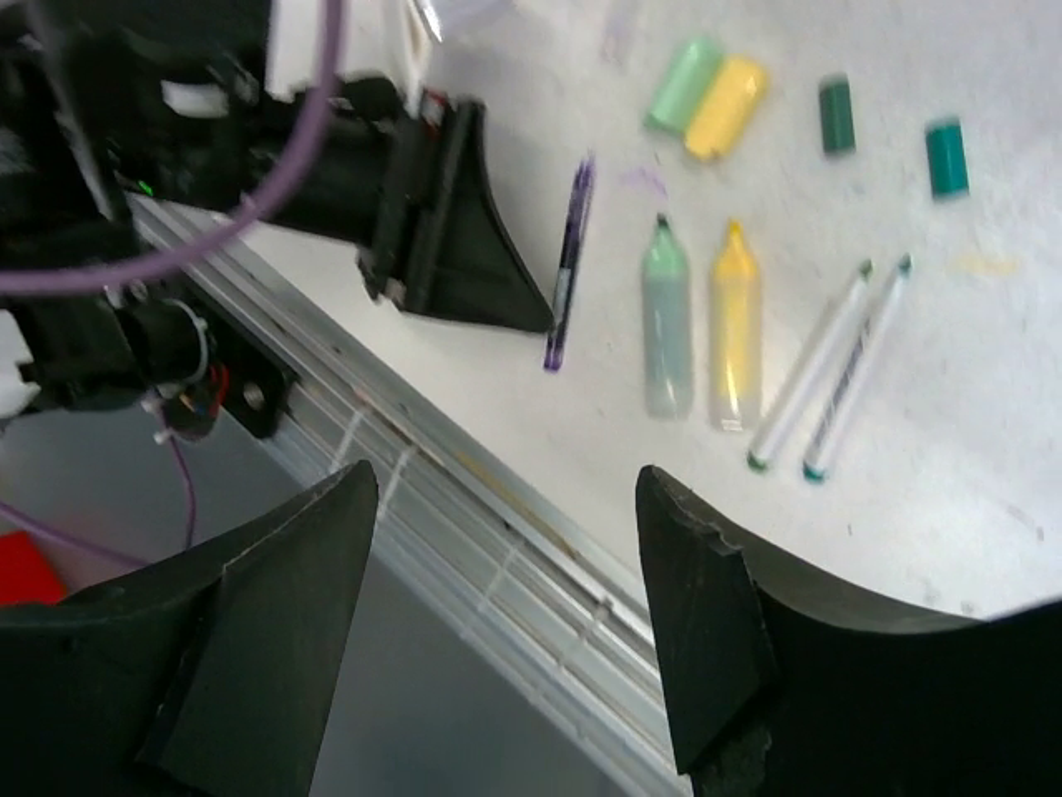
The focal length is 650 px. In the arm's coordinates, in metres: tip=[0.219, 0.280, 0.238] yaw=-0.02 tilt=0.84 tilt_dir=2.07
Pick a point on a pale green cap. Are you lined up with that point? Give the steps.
Pale green cap: pixel (682, 85)
Spot straight below the gripper: (716, 375)
Error right in the picture ≈ -0.021 m
Error up in the picture ≈ 0.138 m
Picture right, in the arm's axes = (cos(yaw), sin(yaw)) = (cos(-0.02), sin(-0.02)) = (1.000, -0.020)
Picture up, in the arm's axes = (-sin(yaw), cos(yaw)) = (0.020, 1.000)
Move = error right · picture right + error up · picture up = -0.021 · (1.000, -0.020) + 0.138 · (0.020, 1.000) = (-0.018, 0.138) m
Target = tip + move = (0.219, 0.280) + (-0.018, 0.138) = (0.201, 0.418) m
Length of the move = √((-0.018)² + 0.138²) = 0.139 m
Lined up (within 0.02 m)? 0.139 ≥ 0.02, so no
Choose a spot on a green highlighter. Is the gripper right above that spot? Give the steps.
Green highlighter: pixel (666, 314)
Spot straight below the gripper: (716, 375)
Error right in the picture ≈ -0.026 m
Error up in the picture ≈ 0.029 m
Picture right, in the arm's axes = (cos(yaw), sin(yaw)) = (cos(-0.02), sin(-0.02)) = (1.000, -0.020)
Picture up, in the arm's axes = (-sin(yaw), cos(yaw)) = (0.020, 1.000)
Move = error right · picture right + error up · picture up = -0.026 · (1.000, -0.020) + 0.029 · (0.020, 1.000) = (-0.025, 0.030) m
Target = tip + move = (0.219, 0.280) + (-0.025, 0.030) = (0.194, 0.310) m
Length of the move = √((-0.025)² + 0.030²) = 0.039 m
Lined up (within 0.02 m)? 0.039 ≥ 0.02, so no
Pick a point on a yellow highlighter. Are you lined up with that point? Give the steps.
Yellow highlighter: pixel (739, 322)
Spot straight below the gripper: (716, 375)
Error right in the picture ≈ 0.010 m
Error up in the picture ≈ 0.027 m
Picture right, in the arm's axes = (cos(yaw), sin(yaw)) = (cos(-0.02), sin(-0.02)) = (1.000, -0.020)
Picture up, in the arm's axes = (-sin(yaw), cos(yaw)) = (0.020, 1.000)
Move = error right · picture right + error up · picture up = 0.010 · (1.000, -0.020) + 0.027 · (0.020, 1.000) = (0.011, 0.027) m
Target = tip + move = (0.219, 0.280) + (0.011, 0.027) = (0.230, 0.307) m
Length of the move = √(0.011² + 0.027²) = 0.029 m
Lined up (within 0.02 m)? 0.029 ≥ 0.02, so no
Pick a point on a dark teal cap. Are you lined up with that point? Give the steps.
Dark teal cap: pixel (835, 112)
Spot straight below the gripper: (716, 375)
Error right in the picture ≈ 0.047 m
Error up in the picture ≈ 0.121 m
Picture right, in the arm's axes = (cos(yaw), sin(yaw)) = (cos(-0.02), sin(-0.02)) = (1.000, -0.020)
Picture up, in the arm's axes = (-sin(yaw), cos(yaw)) = (0.020, 1.000)
Move = error right · picture right + error up · picture up = 0.047 · (1.000, -0.020) + 0.121 · (0.020, 1.000) = (0.049, 0.120) m
Target = tip + move = (0.219, 0.280) + (0.049, 0.120) = (0.268, 0.400) m
Length of the move = √(0.049² + 0.120²) = 0.130 m
Lined up (within 0.02 m)? 0.130 ≥ 0.02, so no
